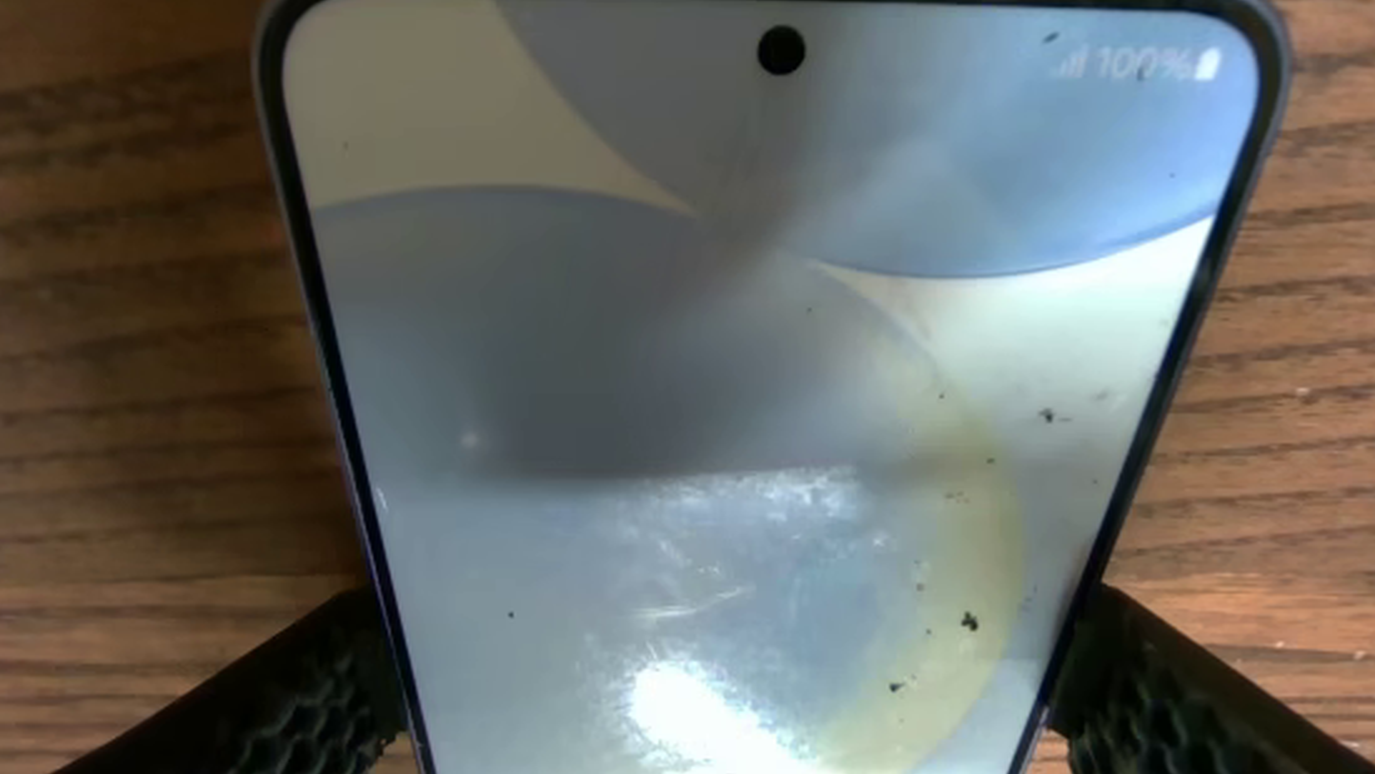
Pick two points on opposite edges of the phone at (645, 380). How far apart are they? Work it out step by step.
Actual size: about 8.2 cm
Endpoints: (325, 377), (1169, 386)
Apparent size = sqrt((1169 - 325)^2 + (386 - 377)^2) = 844 px
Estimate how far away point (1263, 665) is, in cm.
10.6
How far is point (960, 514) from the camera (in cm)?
8.6
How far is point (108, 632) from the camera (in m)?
0.097
